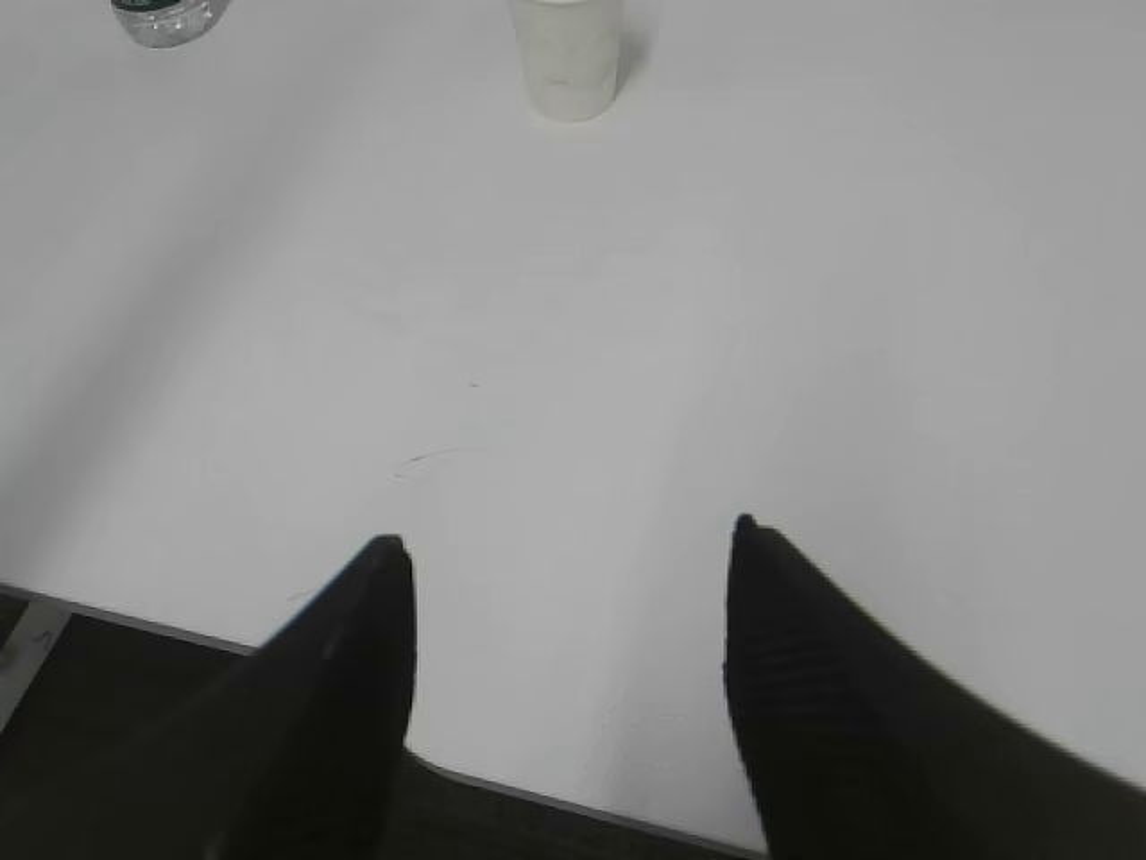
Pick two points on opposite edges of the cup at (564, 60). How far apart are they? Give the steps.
True size ≈ 5.4 cm
Edges: (521, 60), (616, 60)
Size in the image = 616 - 521 = 95 px
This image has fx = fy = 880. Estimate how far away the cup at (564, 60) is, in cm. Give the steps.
Distance from the camera = focal length × true size / size in the image = 880 × 5.4 / 95 = 50.0 cm
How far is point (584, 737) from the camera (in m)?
0.317
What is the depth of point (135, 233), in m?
0.482
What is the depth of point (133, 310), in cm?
44.8
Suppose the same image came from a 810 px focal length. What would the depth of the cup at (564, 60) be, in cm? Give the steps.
Distance from the camera = focal length × true size / size in the image = 810 × 5.4 / 95 = 46.0 cm
